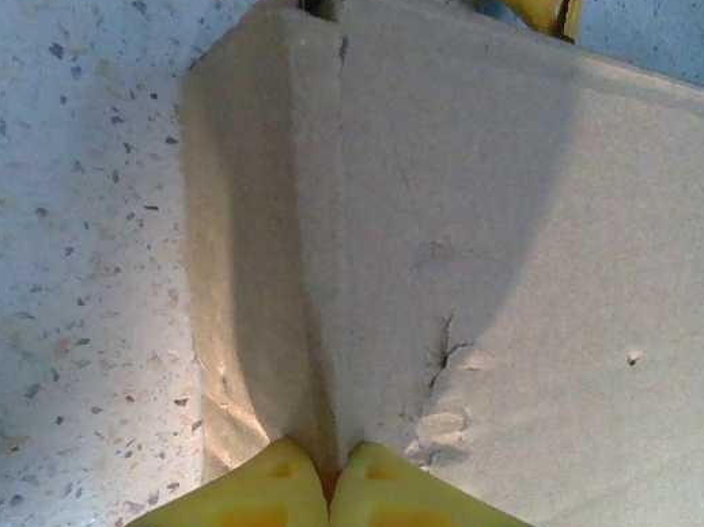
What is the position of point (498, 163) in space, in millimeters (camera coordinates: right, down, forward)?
(27, -19, 102)

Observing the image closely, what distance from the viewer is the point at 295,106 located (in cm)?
7.6

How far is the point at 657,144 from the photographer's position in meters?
0.131

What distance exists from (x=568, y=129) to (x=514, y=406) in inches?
2.35

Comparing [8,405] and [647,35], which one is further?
[647,35]

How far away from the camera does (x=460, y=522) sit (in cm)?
6.5

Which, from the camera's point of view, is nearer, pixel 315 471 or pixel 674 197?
pixel 315 471

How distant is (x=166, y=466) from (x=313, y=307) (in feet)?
0.211

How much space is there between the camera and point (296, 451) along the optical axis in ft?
0.277

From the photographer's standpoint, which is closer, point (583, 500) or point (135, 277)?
point (135, 277)

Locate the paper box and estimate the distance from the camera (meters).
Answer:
(498,231), 0.105 meters

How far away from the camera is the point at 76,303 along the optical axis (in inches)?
3.96

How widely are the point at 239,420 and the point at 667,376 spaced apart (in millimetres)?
123

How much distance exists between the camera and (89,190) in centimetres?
10.1

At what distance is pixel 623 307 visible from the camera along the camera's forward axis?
0.134 meters

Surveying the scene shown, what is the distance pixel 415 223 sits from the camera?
0.304 feet

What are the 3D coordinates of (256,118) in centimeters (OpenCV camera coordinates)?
(-1.5, -2.3, 8.4)
